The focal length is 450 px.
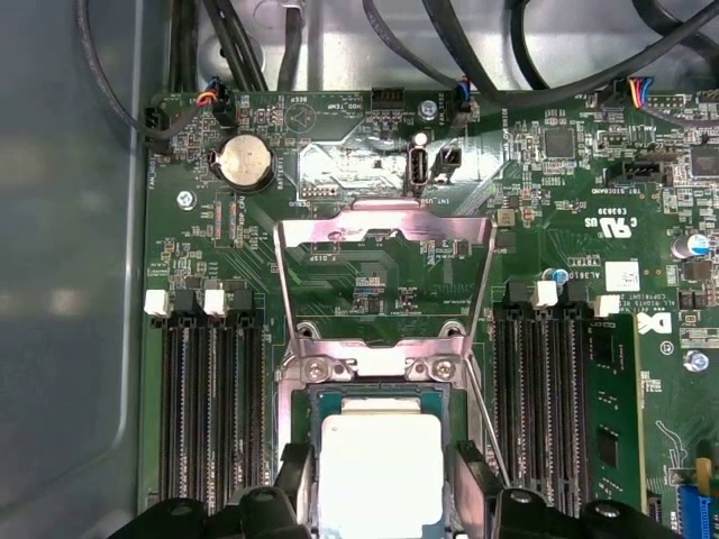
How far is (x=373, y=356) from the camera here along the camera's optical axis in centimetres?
16.1

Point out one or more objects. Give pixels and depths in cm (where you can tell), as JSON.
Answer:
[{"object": "cpu cover", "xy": [382, 228]}, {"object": "green board", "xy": [528, 240], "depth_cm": 17.2}]

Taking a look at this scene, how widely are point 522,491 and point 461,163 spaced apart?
11.2 cm

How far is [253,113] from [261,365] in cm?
9.8

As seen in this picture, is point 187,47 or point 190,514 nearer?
point 190,514

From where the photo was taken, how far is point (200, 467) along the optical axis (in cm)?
16.4

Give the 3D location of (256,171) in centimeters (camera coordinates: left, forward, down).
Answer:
(3.8, 16.8, -3.9)

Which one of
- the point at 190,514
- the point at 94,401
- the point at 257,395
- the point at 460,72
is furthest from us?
the point at 460,72

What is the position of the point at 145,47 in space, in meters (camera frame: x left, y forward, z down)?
(0.085, 0.177, -0.091)

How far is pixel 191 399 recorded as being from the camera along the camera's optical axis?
0.540 ft

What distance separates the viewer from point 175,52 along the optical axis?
194mm

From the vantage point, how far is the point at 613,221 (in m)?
0.173

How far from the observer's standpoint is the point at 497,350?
0.548 ft

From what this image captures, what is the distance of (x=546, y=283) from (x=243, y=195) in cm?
11.6

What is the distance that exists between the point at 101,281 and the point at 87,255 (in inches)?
0.47

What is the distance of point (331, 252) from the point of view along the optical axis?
0.564ft

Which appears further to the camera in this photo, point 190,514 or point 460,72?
point 460,72

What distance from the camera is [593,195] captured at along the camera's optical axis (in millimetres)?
174
